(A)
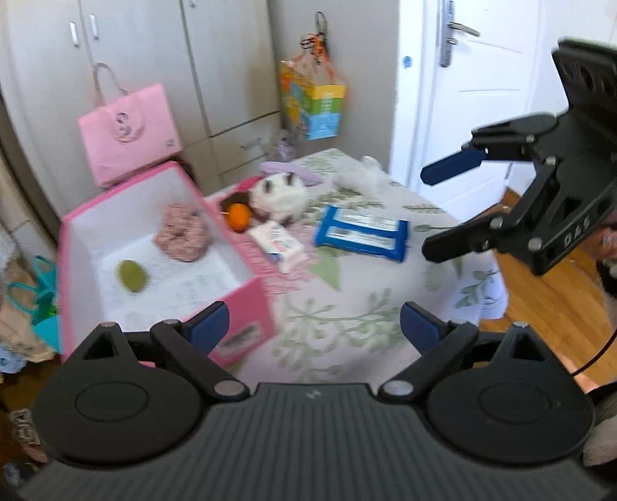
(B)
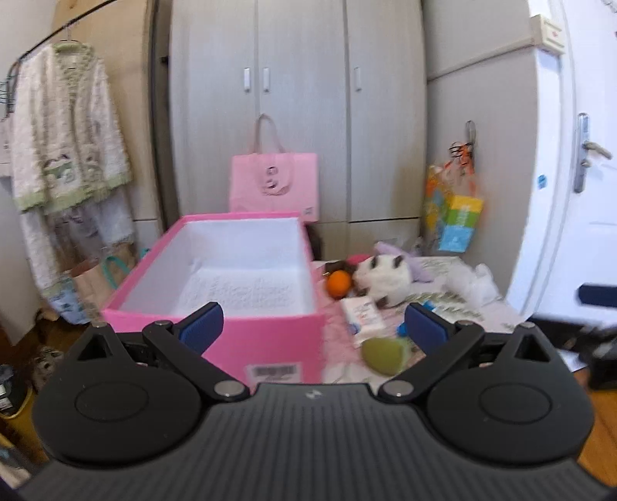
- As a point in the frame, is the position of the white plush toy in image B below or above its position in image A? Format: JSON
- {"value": "below"}
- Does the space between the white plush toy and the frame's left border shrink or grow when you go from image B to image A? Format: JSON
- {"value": "shrink"}
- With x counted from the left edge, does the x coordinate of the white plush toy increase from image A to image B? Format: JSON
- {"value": "yes"}
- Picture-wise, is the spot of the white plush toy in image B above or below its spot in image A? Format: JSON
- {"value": "below"}
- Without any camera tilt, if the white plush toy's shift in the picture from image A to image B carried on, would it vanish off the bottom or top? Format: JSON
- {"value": "bottom"}
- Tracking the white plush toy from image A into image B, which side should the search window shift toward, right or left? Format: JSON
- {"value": "right"}
